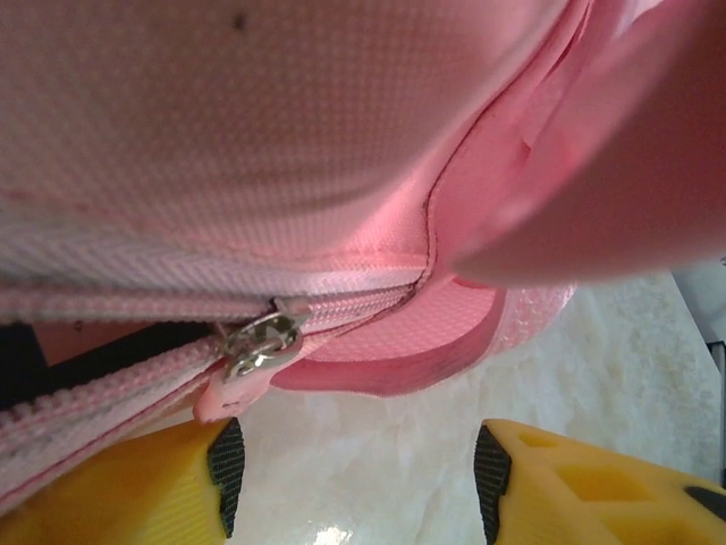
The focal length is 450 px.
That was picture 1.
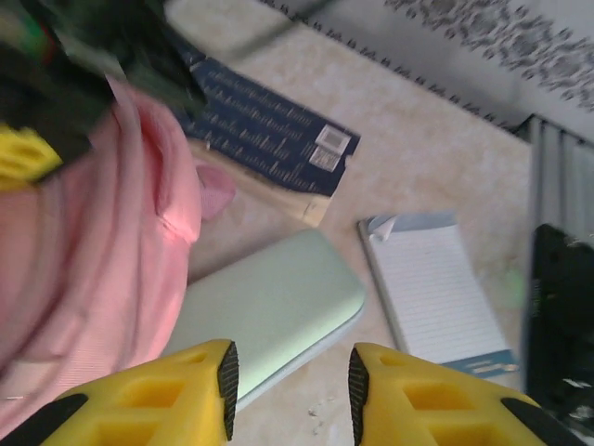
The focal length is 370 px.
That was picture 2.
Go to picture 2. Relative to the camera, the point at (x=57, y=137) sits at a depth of 119 mm.
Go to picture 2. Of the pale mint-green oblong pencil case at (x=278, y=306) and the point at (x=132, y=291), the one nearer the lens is the point at (x=132, y=291).
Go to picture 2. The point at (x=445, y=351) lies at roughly 288 mm from the camera.
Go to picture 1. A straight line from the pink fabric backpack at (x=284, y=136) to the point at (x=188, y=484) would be 51 mm long.
